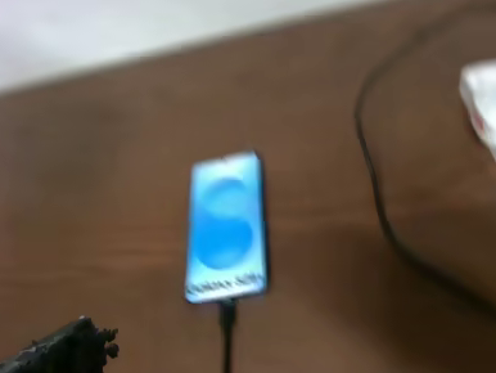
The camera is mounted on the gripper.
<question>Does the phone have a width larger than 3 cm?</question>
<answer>yes</answer>
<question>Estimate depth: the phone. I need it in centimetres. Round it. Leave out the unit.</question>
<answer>38</answer>
